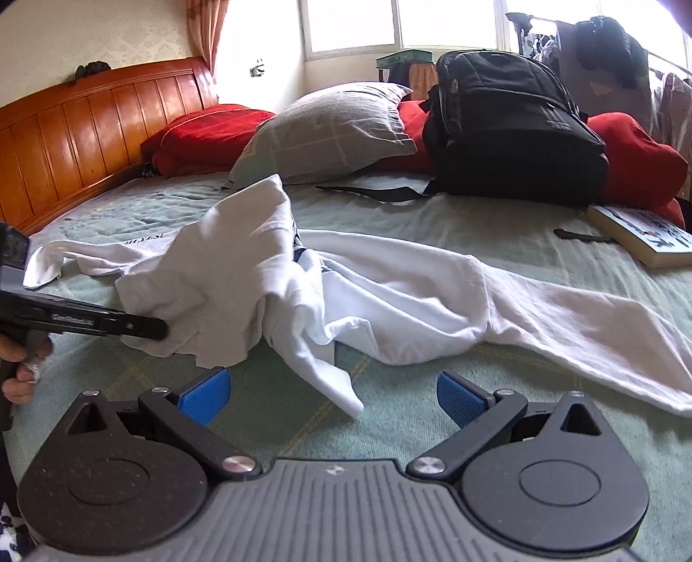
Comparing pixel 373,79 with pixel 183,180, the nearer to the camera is pixel 183,180.
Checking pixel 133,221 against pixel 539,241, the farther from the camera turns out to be pixel 133,221.
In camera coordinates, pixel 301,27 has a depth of 79.0 in.
